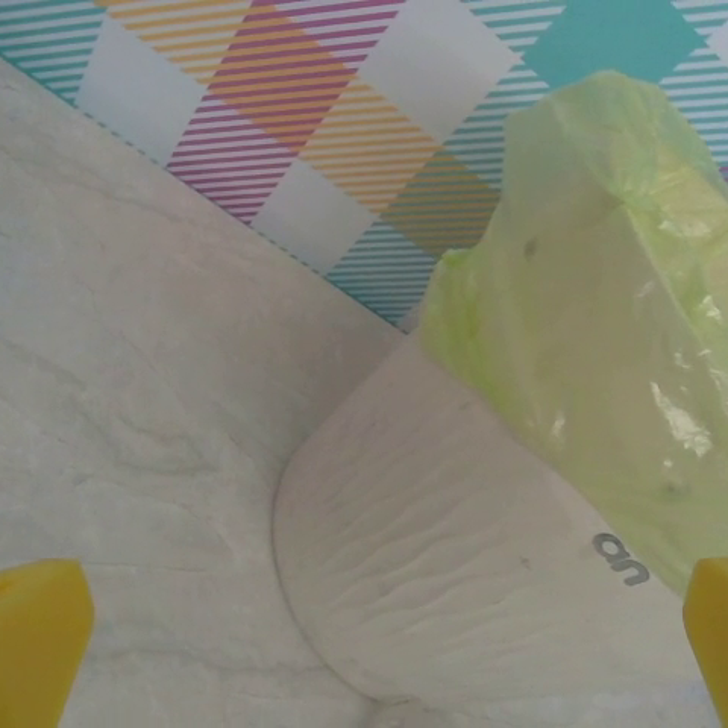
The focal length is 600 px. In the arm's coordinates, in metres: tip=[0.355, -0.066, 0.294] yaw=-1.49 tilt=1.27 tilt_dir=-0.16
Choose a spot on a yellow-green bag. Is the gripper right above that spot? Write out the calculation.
Yellow-green bag: at (665, 349)
Spot straight below the gripper: below the image
Offset right in the image ≈ 0.093 m
Offset up in the image ≈ 0.090 m
Image right, in the arm's axes = (cos(yaw), sin(yaw)) = (cos(-1.49), sin(-1.49)) = (0.081, -0.997)
Image up, in the arm's axes = (-sin(yaw), cos(yaw)) = (0.997, 0.081)
Move = offset right × image right + offset up × image up = 0.093 × (0.081, -0.997) + 0.090 × (0.997, 0.081) = (0.097, -0.085) m
Target = tip + move = (0.355, -0.066) + (0.097, -0.085) = (0.452, -0.151) m
Length of the move = √(0.097² + (-0.085)²) = 0.129 m
Lined up (within 0.02 m)? 0.129 ≥ 0.02, so no
